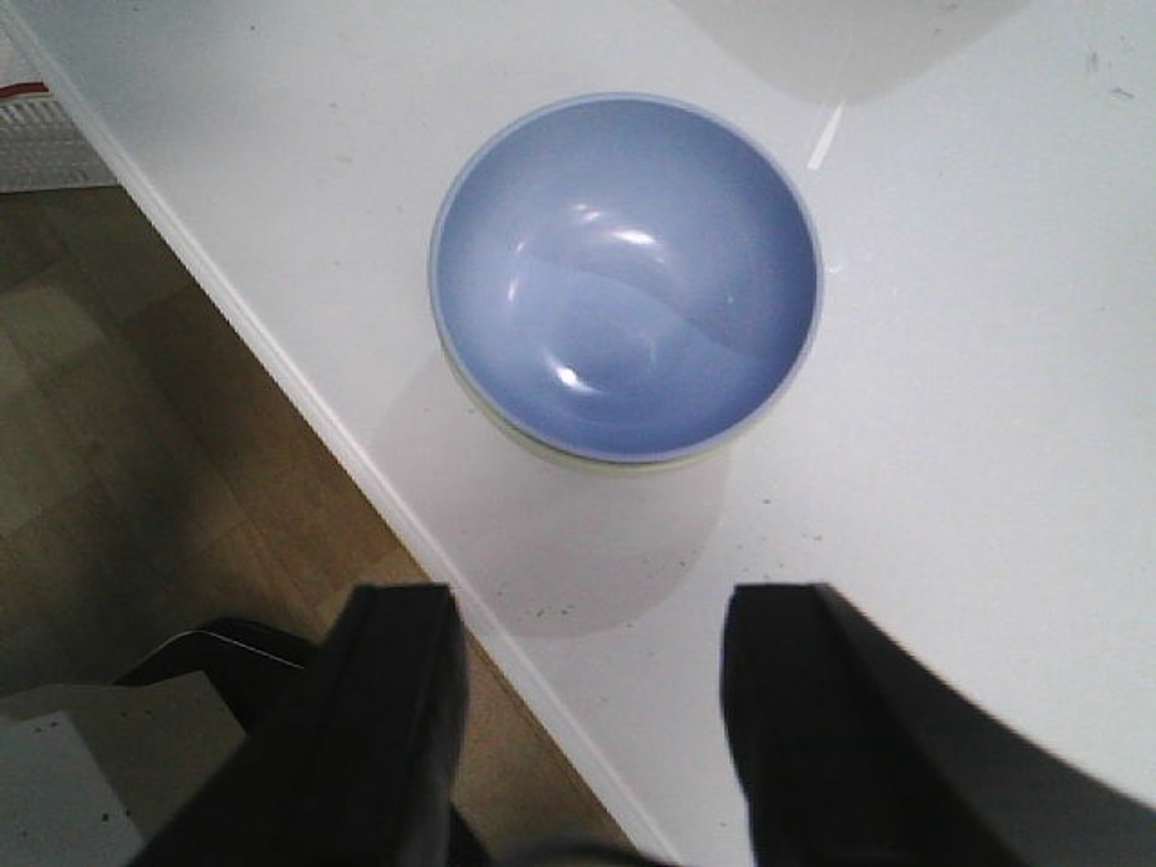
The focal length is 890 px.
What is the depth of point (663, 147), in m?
0.33
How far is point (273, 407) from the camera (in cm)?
131.9
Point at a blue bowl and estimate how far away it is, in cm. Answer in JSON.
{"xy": [624, 261], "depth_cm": 37.0}
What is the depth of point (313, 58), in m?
0.45
